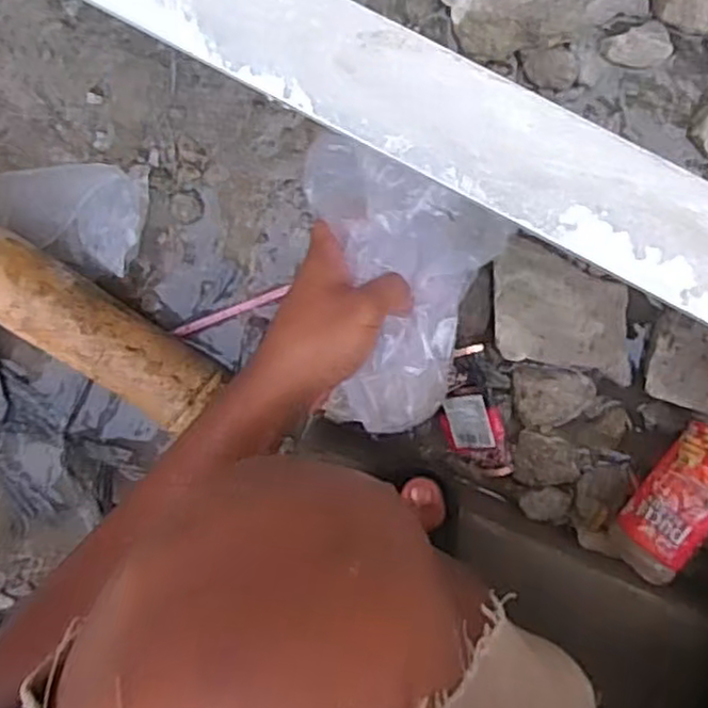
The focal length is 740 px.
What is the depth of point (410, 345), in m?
0.41
